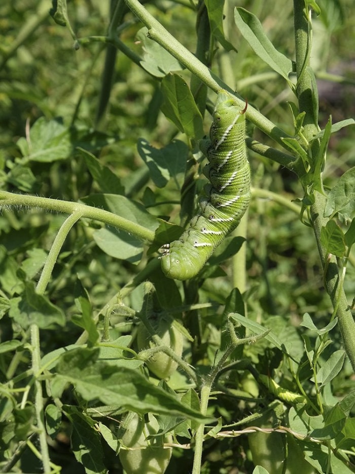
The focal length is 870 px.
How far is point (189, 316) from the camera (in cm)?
45.2
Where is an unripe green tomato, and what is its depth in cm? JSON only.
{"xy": [168, 340], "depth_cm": 40.3}
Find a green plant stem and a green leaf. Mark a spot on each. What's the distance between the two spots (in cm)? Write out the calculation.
Green plant stem: at (36, 333), depth ≈ 33.9 cm
Green leaf: at (114, 385), depth ≈ 31.1 cm
Difference in the image plane ≈ 3.6 cm
Depth difference = 33.9 − 31.1 = 2.8 cm
Total distance = √(difference in the image plane² + depth difference²) = √(3.6² + 2.8²) = 4.6 cm
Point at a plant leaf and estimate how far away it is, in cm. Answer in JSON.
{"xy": [261, 42], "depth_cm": 39.5}
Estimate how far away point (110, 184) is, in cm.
44.6
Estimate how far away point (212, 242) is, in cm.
41.2
